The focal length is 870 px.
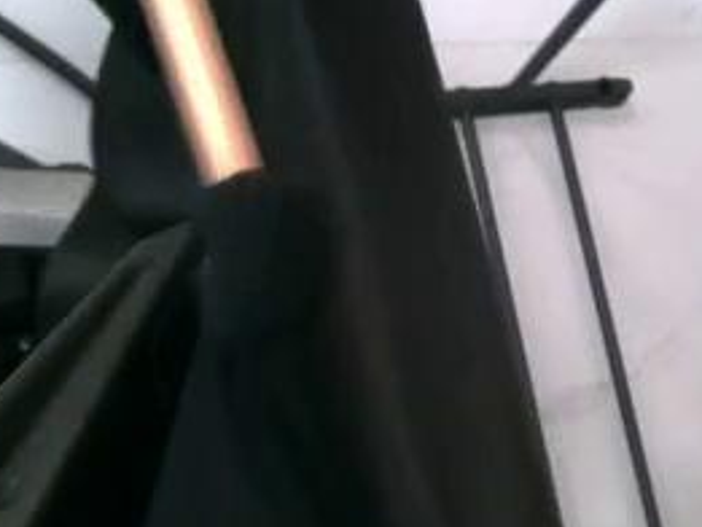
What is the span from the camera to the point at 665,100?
4.348 ft

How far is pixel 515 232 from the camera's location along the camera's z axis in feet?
4.067

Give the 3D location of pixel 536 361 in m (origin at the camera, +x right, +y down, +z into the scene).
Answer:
(0.265, 0.138, 1.203)

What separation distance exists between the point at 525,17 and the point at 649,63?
0.216 m

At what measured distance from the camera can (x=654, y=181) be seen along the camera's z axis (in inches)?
51.02

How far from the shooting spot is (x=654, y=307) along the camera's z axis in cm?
125.4

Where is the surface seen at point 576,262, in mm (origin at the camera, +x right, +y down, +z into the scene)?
(335, -3, 1248)

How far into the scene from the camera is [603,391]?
1214mm

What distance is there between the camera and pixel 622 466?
3.909 feet

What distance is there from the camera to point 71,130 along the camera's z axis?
1.143 m

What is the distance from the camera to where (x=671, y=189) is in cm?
129.7

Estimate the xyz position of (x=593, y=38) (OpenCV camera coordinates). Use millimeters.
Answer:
(382, -355, 1324)

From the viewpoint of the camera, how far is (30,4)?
1166 mm

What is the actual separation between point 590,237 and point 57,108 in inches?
29.32
